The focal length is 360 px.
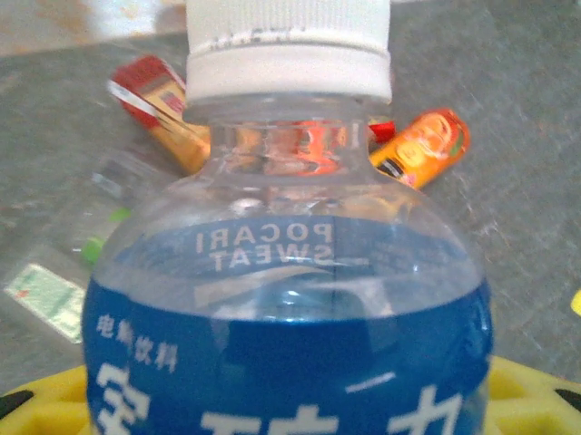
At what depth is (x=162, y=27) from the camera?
46.7 centimetres

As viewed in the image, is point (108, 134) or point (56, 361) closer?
point (56, 361)

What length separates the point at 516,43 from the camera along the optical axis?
518 millimetres

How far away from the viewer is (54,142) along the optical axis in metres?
0.385

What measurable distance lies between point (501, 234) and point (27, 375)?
467 millimetres

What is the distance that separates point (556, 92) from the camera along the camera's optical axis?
0.481 metres

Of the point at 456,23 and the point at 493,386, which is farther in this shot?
the point at 456,23

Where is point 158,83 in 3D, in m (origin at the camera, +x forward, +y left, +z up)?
(0.344, 0.124, 0.131)

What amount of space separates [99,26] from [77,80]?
80 mm

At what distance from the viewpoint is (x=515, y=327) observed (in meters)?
0.339

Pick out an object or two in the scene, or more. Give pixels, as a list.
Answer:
- clear plastic bottle (290, 299)

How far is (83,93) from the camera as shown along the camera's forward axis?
1.365 ft

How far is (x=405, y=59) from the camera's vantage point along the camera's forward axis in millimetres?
484

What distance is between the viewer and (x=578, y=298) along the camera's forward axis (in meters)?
0.357

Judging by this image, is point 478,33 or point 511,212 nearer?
point 511,212

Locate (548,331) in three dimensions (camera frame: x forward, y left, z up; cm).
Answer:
(34.0, -25.3, -10.9)

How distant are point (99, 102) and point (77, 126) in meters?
0.039

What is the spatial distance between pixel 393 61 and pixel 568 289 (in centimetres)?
34.1
